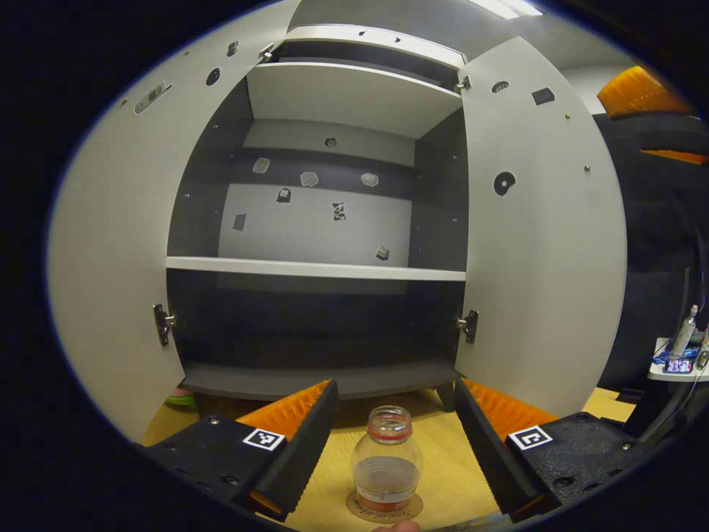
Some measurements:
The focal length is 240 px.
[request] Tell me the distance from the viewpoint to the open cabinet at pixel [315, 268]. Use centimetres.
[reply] 29.7
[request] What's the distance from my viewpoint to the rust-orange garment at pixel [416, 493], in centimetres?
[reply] not in this picture
